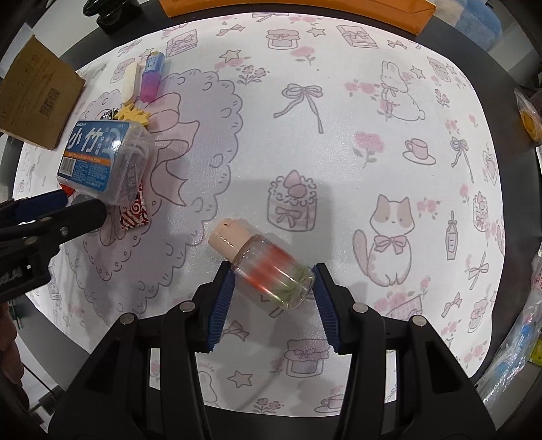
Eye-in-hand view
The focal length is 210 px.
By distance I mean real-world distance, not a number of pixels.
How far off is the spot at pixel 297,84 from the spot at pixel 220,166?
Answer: 8.7 centimetres
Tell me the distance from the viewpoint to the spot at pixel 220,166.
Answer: 13.5 centimetres
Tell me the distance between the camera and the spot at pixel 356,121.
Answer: 13.5 centimetres
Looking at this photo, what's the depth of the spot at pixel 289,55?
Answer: 14.2 centimetres
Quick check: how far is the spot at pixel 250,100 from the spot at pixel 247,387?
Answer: 22.1 centimetres
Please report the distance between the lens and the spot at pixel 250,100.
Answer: 13.9 centimetres
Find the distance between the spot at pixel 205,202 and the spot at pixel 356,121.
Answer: 12.3 centimetres
